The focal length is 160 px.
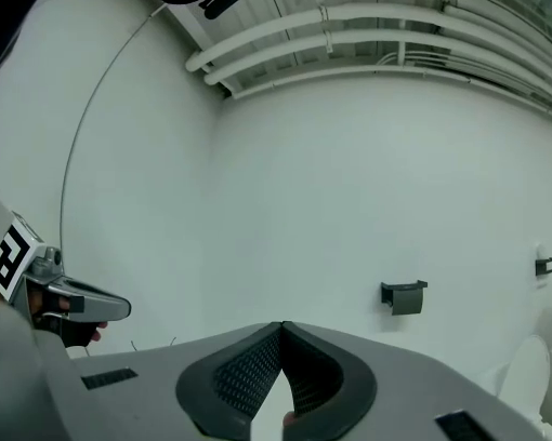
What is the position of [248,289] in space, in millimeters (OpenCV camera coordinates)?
(-151, 362, 818)

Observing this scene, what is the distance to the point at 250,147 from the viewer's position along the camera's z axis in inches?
41.95

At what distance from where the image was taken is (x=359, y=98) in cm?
87.9

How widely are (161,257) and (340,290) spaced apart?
0.90 metres

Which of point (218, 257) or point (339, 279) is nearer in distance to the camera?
point (339, 279)

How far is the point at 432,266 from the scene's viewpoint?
1.736 feet

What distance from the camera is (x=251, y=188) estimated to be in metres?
0.97

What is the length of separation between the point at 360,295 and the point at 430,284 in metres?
0.33

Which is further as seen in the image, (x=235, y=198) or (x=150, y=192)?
(x=235, y=198)

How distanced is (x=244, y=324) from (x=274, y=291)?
10.56 inches

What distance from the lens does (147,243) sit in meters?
0.69

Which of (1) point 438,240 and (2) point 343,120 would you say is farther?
(2) point 343,120

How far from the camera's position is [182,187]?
93.0cm

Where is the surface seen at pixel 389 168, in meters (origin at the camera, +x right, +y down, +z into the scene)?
(0.563, -0.280, 0.713)

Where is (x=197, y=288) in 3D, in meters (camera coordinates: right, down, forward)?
(-0.501, 0.414, 0.929)

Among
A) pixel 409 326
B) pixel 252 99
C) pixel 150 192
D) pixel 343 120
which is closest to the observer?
pixel 409 326

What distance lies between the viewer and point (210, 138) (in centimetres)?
118.4

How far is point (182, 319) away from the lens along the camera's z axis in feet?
2.55

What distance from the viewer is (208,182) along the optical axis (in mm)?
1126

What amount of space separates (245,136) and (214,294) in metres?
1.06

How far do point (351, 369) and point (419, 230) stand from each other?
0.83 metres

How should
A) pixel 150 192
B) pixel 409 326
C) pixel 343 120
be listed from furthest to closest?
pixel 343 120 > pixel 150 192 > pixel 409 326

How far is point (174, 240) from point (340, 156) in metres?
1.02
